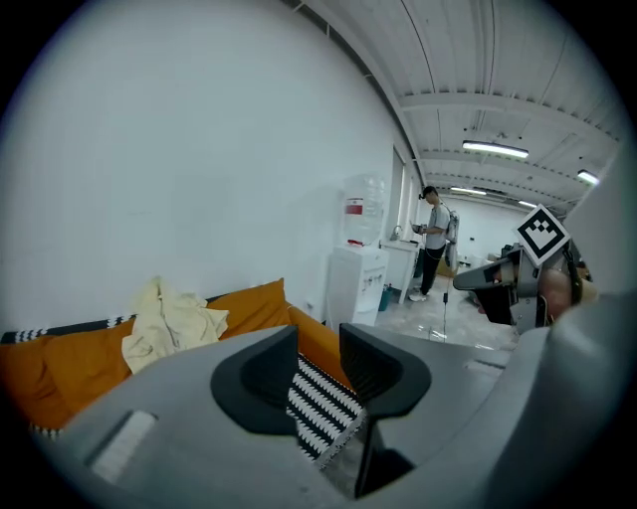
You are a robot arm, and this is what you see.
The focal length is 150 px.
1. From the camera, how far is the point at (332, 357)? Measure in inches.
20.2 inches.
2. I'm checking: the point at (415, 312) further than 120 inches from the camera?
No.
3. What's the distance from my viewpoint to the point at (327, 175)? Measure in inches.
37.6 inches.
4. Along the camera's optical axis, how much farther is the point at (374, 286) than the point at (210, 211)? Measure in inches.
18.0 inches.
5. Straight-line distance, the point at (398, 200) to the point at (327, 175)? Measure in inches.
107.9 inches.
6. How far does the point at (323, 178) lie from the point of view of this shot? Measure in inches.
36.8 inches.
